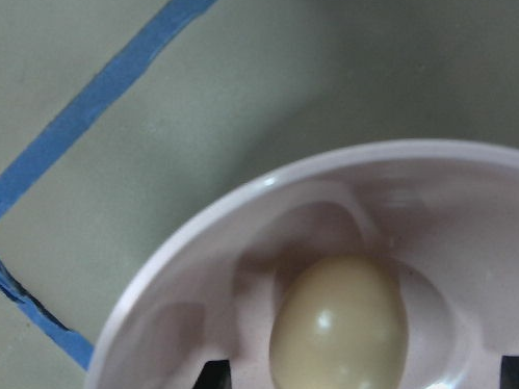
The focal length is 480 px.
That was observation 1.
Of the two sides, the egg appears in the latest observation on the right.
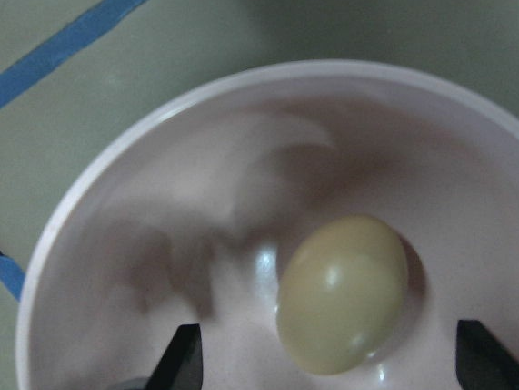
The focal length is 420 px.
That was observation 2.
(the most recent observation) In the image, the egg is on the right.
